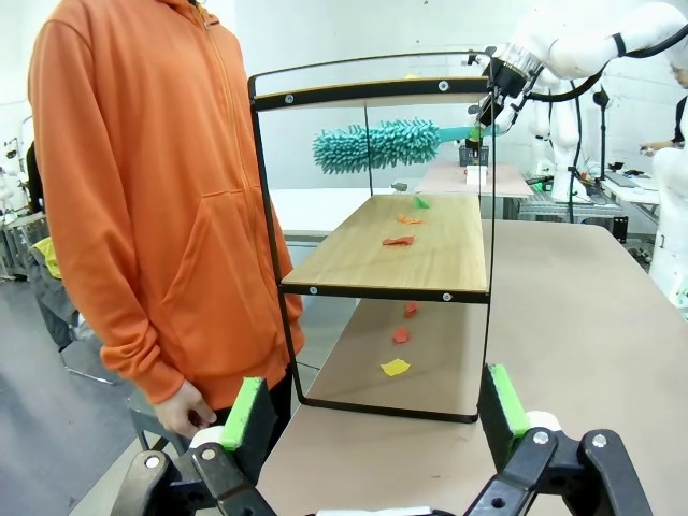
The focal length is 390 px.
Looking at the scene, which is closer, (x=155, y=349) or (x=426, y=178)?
(x=155, y=349)

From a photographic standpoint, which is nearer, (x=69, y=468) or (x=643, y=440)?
(x=643, y=440)

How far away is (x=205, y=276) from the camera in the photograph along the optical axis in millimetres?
496

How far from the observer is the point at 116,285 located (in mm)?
406

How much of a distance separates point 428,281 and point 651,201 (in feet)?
6.966

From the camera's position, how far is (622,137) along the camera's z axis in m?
2.767

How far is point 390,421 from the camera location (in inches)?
16.05

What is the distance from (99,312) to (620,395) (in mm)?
650

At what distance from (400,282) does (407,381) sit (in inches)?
6.78

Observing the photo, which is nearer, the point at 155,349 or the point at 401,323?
the point at 155,349

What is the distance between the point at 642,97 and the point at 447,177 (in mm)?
2420

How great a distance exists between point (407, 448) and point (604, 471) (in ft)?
1.057

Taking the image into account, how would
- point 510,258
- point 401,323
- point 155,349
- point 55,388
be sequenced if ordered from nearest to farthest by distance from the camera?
point 155,349 → point 401,323 → point 510,258 → point 55,388

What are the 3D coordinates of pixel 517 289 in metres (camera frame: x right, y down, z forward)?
(0.303, 0.023, 0.667)

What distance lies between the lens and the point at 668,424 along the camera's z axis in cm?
32.2

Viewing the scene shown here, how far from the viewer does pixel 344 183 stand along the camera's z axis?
10.680ft

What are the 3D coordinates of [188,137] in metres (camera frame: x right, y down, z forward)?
(-0.214, -0.184, 0.455)

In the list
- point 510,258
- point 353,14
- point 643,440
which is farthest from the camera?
point 353,14

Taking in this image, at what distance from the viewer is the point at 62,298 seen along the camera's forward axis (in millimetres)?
1553

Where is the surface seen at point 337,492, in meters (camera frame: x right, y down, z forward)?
(-0.014, 0.202, 0.325)

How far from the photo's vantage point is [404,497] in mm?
313

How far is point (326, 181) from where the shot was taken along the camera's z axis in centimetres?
303.5

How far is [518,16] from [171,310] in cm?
360.9
